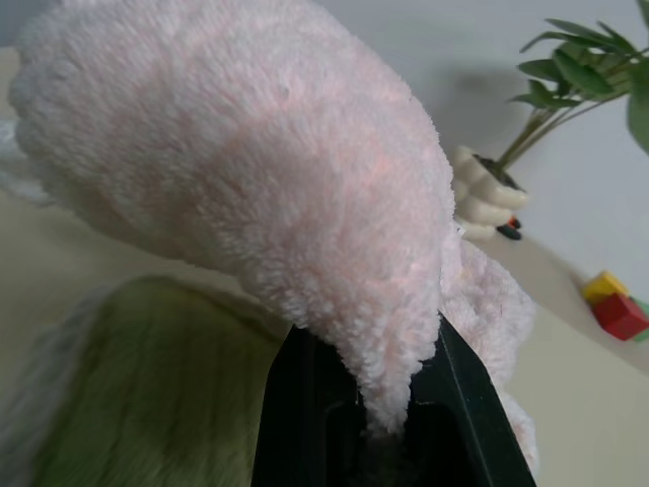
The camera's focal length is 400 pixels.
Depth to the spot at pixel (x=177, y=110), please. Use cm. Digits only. 6.2
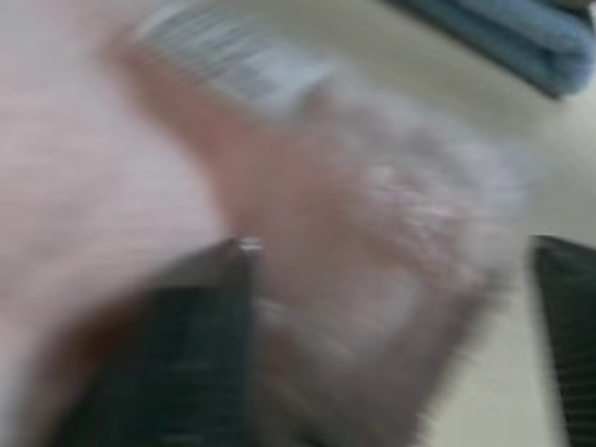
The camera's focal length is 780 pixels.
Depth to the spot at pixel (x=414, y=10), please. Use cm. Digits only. 30.5
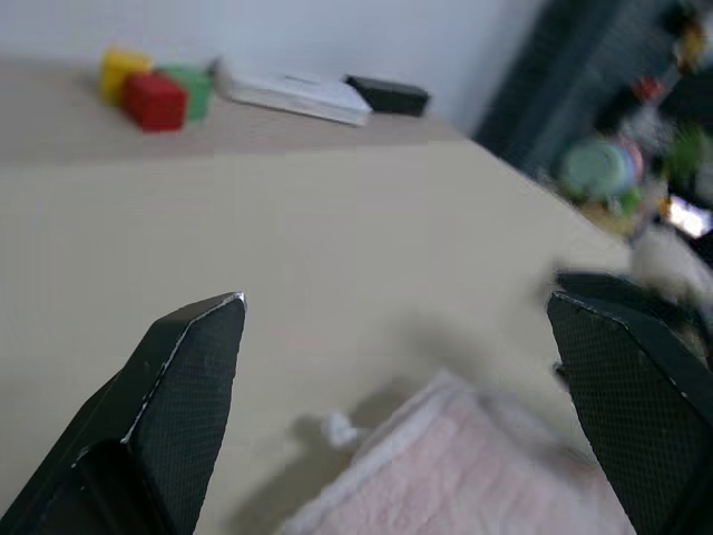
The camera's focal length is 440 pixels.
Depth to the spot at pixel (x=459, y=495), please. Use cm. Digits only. 21.2
